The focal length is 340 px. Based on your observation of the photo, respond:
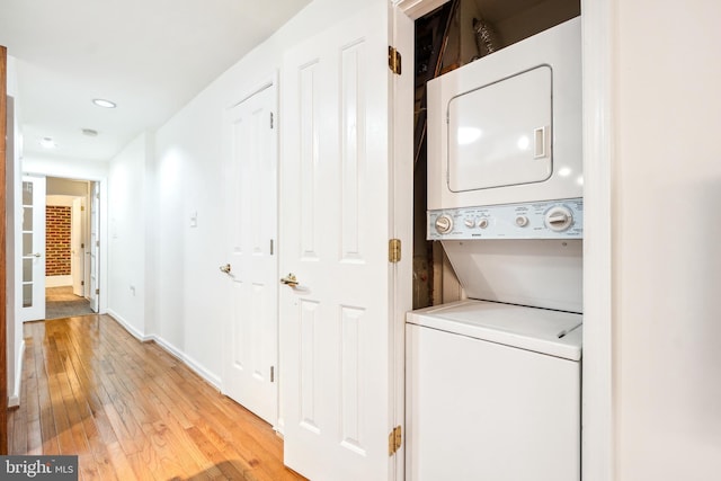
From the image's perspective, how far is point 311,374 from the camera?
164 cm

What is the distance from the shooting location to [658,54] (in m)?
0.82

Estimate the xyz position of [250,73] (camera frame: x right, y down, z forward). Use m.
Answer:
(-0.76, -1.16, 2.36)

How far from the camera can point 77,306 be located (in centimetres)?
600

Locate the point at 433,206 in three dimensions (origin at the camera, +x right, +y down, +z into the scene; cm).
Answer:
(31, -14, 143)

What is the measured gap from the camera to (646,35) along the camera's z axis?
2.74ft

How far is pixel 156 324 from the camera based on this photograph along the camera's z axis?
3.94 m

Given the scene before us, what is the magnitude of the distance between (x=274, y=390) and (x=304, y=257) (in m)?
1.00

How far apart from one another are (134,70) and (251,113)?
1.08m

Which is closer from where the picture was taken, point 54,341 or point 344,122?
point 344,122

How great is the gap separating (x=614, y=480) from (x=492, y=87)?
1.23m

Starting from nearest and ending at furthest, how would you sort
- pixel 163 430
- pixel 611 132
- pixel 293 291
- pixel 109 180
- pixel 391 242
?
pixel 611 132
pixel 391 242
pixel 293 291
pixel 163 430
pixel 109 180

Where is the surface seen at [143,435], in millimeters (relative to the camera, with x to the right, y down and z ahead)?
(-1295, 1164, 2035)

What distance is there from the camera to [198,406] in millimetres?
2428

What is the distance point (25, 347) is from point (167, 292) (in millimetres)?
1641

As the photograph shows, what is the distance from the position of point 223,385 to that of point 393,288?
6.36 ft

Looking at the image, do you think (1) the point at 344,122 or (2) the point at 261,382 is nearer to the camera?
(1) the point at 344,122

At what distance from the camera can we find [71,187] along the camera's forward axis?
6.61m

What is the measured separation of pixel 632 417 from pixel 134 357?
3987mm

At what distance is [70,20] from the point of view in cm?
198

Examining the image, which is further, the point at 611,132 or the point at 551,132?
the point at 551,132

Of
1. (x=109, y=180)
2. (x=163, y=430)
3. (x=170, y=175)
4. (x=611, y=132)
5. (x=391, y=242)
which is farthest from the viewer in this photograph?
(x=109, y=180)

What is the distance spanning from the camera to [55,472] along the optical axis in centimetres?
166
